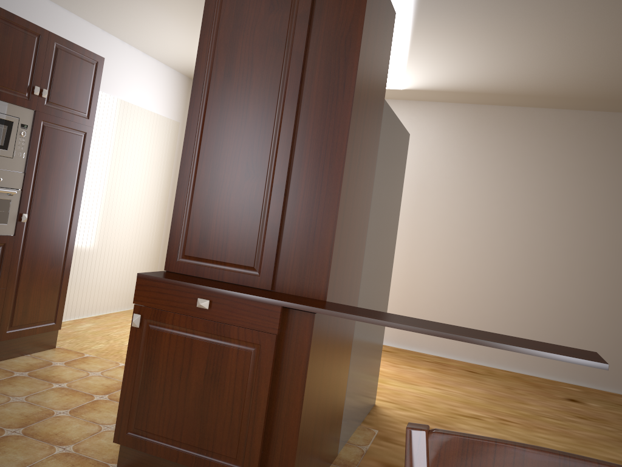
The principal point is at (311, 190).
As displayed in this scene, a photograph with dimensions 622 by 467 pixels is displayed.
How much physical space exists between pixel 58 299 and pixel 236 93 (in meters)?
2.24

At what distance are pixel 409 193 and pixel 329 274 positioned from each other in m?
3.41

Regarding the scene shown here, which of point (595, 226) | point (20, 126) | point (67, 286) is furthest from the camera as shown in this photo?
point (595, 226)

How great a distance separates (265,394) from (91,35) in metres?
3.58

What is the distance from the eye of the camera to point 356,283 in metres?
2.54

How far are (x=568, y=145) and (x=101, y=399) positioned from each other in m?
4.35

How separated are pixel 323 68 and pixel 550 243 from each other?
11.9 ft

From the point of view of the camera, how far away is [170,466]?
6.82ft

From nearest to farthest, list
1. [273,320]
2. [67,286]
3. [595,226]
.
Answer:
[273,320] → [67,286] → [595,226]

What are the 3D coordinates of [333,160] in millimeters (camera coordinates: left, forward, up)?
(-91, 2134, 118)

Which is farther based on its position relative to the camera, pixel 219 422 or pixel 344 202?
pixel 344 202

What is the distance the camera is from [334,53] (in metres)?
2.18

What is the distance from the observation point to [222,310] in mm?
2018

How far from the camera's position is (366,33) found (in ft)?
7.24

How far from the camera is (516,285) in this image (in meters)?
4.98

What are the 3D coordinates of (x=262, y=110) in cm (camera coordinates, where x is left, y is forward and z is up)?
(20, 223, 33)

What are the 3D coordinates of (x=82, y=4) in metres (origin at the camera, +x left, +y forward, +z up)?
(1.68, 3.96, 1.37)

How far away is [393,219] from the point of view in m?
3.32

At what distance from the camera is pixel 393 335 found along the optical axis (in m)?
5.28

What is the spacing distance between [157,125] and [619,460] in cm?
458

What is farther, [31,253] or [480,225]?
[480,225]

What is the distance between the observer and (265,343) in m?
1.95

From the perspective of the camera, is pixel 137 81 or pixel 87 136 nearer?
pixel 87 136
